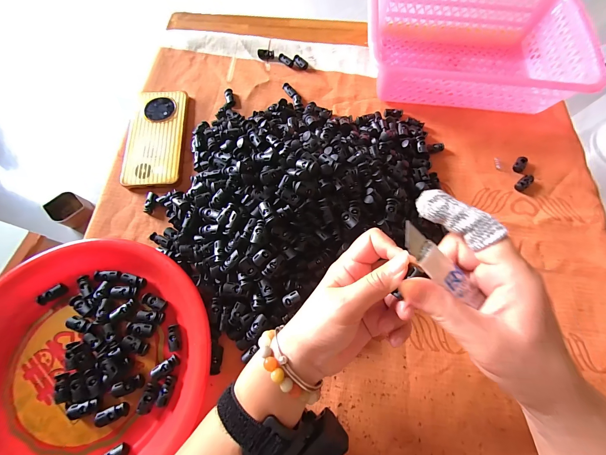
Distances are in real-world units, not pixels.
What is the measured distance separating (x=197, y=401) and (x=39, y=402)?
0.17 metres

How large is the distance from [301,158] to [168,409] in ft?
0.97

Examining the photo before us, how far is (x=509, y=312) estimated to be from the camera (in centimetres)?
15.4

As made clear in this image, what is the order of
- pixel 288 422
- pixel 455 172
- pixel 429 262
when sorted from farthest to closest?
1. pixel 455 172
2. pixel 288 422
3. pixel 429 262

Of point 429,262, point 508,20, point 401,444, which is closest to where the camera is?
point 429,262

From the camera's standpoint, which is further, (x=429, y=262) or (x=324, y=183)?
(x=324, y=183)

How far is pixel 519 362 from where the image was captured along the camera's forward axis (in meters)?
0.14

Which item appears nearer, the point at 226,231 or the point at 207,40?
the point at 226,231

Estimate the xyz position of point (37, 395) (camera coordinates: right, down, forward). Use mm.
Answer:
(-269, 170, 262)

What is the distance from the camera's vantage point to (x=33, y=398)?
262 mm

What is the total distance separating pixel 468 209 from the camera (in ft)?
0.57

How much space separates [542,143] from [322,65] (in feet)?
1.17

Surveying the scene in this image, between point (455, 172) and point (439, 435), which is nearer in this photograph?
point (439, 435)

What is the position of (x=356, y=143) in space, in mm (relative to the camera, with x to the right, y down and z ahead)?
(70, -109, 336)

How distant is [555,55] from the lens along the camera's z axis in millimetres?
394

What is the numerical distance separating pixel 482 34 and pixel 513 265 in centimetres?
49.1

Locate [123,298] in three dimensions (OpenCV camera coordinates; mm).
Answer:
(-201, 79, 290)

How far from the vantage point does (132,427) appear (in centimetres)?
25.5

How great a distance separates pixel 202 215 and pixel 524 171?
0.45 meters

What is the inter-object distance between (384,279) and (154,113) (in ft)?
1.31

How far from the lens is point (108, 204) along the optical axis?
0.34 meters

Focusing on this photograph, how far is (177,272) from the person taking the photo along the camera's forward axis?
28.7cm

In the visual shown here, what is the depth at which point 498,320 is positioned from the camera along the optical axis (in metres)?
0.16
